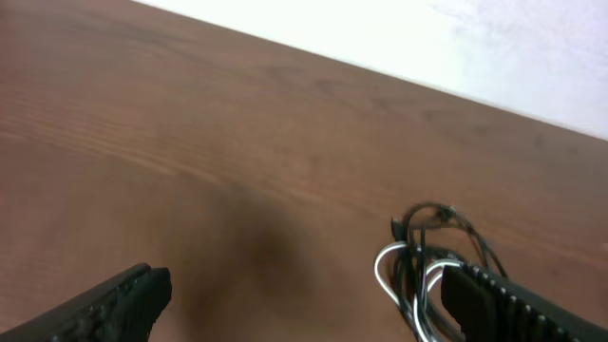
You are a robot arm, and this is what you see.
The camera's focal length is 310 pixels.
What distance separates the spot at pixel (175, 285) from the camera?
Around 27.6 cm
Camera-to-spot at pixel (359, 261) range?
Around 33.7 cm
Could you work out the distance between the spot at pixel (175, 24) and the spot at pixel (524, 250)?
Around 65.1 cm
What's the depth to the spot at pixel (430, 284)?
Around 33.4 cm
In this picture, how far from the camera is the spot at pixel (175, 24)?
Around 53.9 cm
